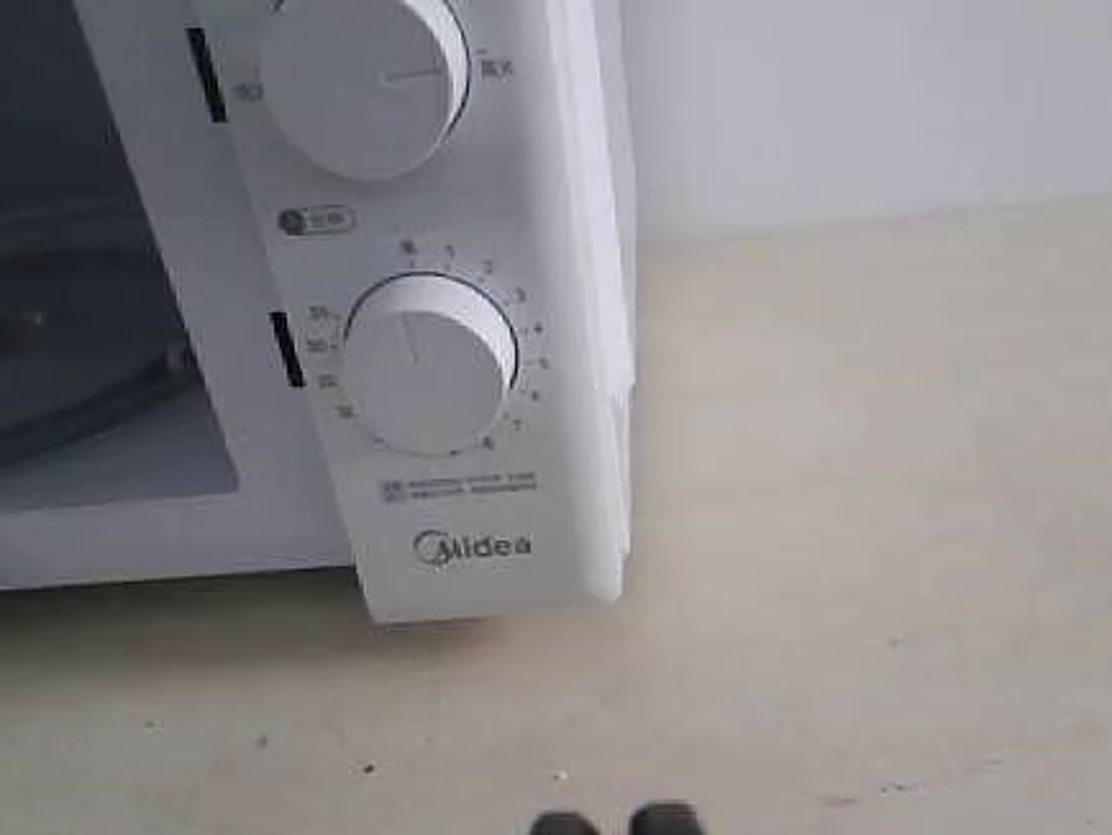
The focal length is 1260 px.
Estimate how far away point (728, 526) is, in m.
0.463
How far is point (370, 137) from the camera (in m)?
0.296
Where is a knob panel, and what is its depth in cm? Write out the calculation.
Pixel: (429, 359)
Edges: (345, 341), (510, 388)
Apparent size = √((510 - 345)² + (388 - 341)²) = 172 px
Physical size ≈ 4.4 cm
Depth = focal length · physical size / apparent size = 1260 · 4.4 / 172 = 32.2 cm
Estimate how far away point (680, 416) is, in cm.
53.2
